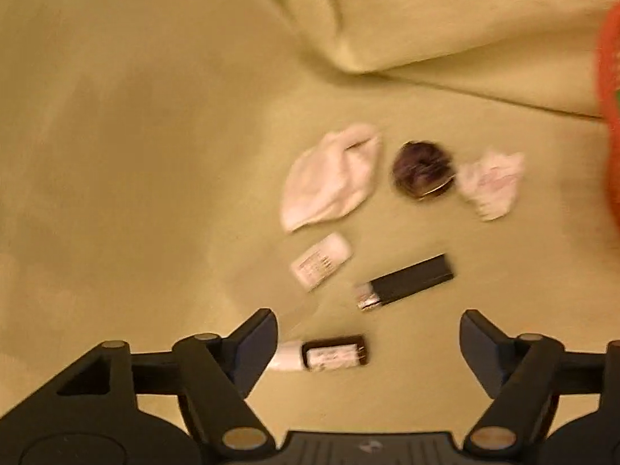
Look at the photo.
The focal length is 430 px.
the small white bottle located at 320,260 breadth: 2.7 centimeters
the pale sock distance to camera: 33.5 centimeters
real length of the small white bottle located at 320,260: 4.9 centimeters
dist the pale sock located at 333,175 to the crumpled paper located at 491,185: 13.0 centimeters
the crumpled paper real width: 5.5 centimeters
Euclidean the yellow-green blanket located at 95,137–the black lighter located at 406,288: 24.5 centimeters
the small white bottle located at 320,260 to the small dark dropper bottle located at 323,354 straight line: 7.3 centimeters
